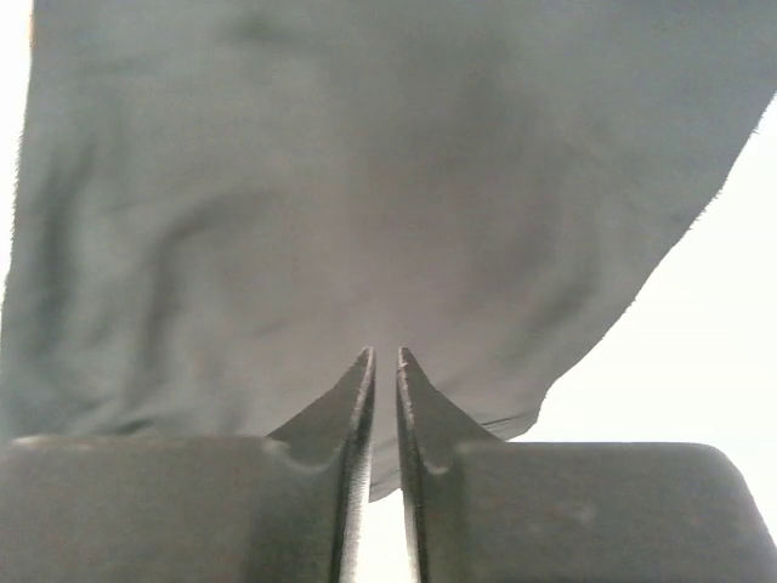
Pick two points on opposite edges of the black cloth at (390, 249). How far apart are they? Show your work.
Physical span ~ 37.3 cm
Endpoints: (12, 249), (668, 249)
Apparent span = 668 - 12 = 656 px
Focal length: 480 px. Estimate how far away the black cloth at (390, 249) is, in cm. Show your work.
Depth = focal length * physical span / apparent span = 480 * 37.3 / 656 = 27.3 cm
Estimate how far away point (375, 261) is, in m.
0.263
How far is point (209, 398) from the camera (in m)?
0.310
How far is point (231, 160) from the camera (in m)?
0.250
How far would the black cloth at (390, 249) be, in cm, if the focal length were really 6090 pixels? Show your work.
Depth = focal length * physical span / apparent span = 6090 * 37.3 / 656 = 346.3 cm
